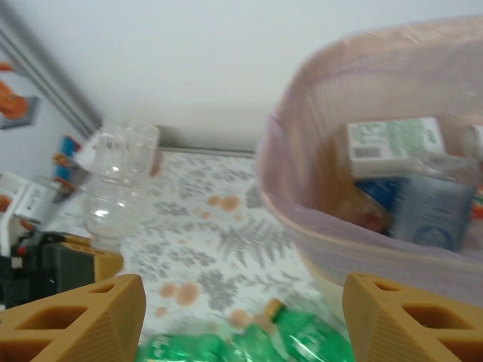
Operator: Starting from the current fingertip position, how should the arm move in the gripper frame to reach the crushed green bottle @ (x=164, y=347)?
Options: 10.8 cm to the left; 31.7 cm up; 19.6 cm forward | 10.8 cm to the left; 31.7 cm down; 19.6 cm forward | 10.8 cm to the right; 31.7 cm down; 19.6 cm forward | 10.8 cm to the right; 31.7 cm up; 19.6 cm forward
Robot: 10.8 cm to the left; 31.7 cm down; 19.6 cm forward
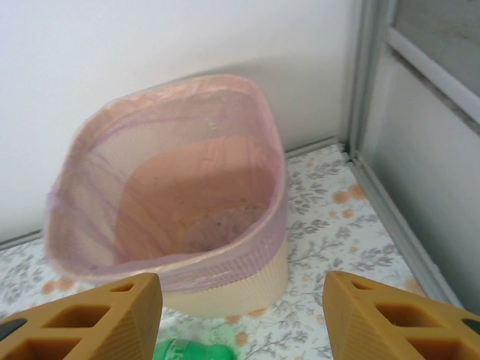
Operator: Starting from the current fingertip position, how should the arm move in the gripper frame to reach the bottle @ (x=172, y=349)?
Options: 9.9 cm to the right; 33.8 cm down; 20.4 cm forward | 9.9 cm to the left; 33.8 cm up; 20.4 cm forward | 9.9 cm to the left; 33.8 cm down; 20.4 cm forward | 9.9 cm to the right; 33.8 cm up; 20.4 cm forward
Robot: 9.9 cm to the left; 33.8 cm down; 20.4 cm forward
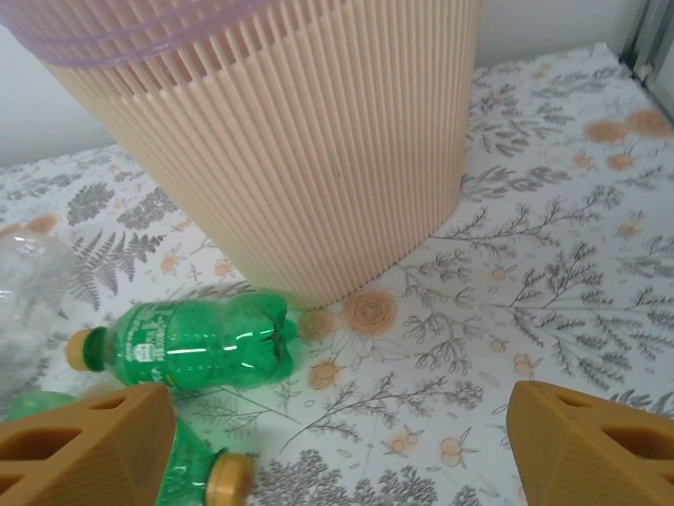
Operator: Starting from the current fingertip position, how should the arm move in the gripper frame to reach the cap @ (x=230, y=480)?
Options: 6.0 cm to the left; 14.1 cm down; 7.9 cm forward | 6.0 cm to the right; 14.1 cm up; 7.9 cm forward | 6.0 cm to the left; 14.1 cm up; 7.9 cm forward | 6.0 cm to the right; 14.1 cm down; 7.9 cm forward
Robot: 6.0 cm to the left; 14.1 cm down; 7.9 cm forward
